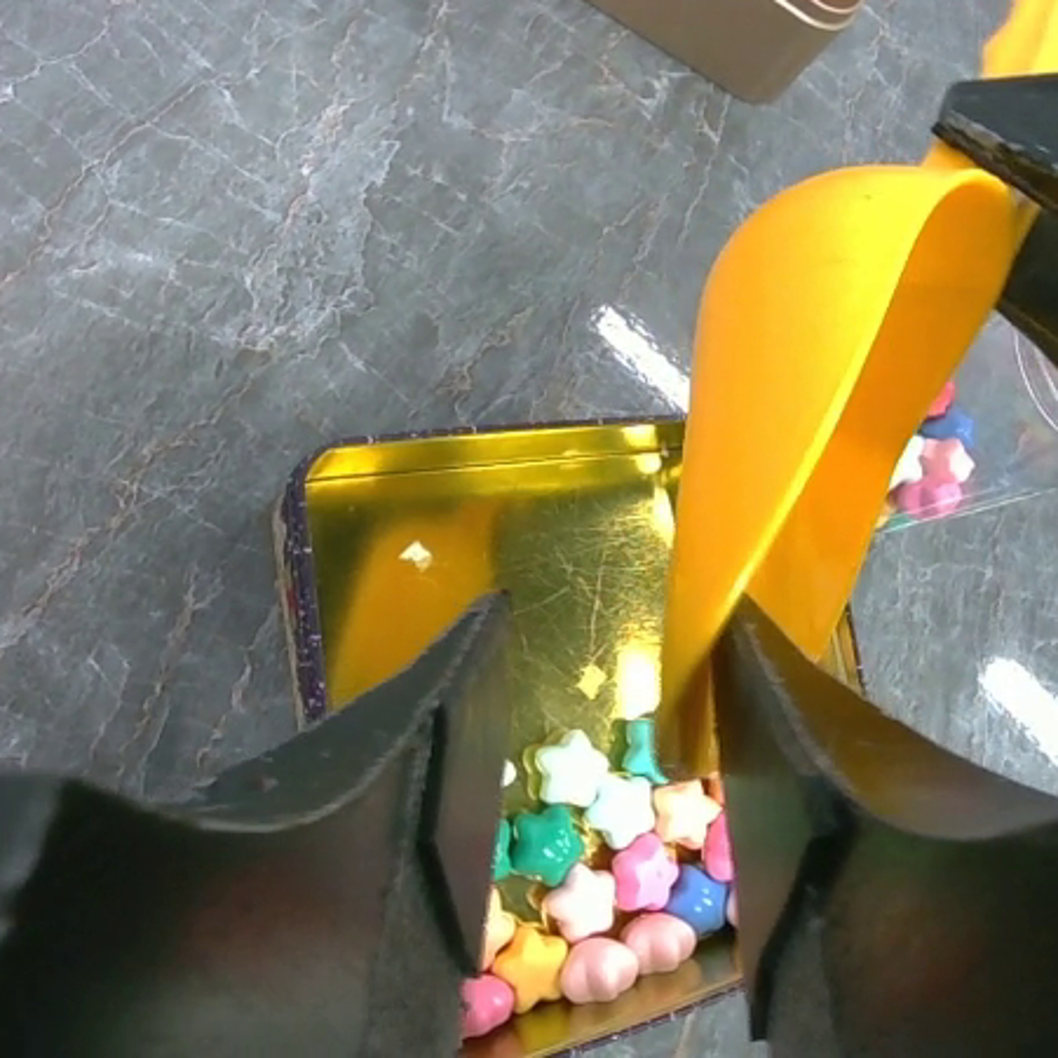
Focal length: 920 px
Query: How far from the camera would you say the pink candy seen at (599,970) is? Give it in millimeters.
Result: approximately 275 mm
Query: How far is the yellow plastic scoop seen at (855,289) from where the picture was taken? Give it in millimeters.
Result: approximately 143 mm
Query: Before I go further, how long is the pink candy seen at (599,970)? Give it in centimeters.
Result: approximately 2.4 cm
